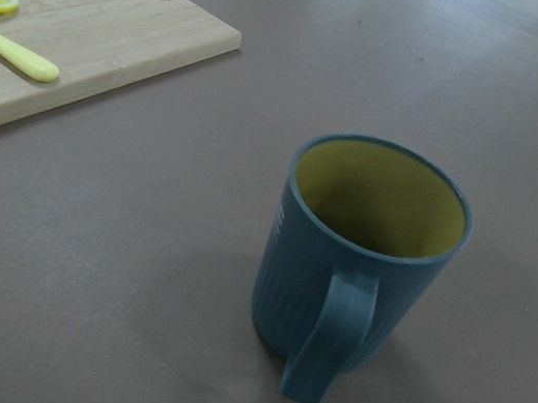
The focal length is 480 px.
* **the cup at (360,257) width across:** 7.3 cm
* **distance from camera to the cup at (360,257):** 18.0 cm
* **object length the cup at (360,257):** 12.1 cm
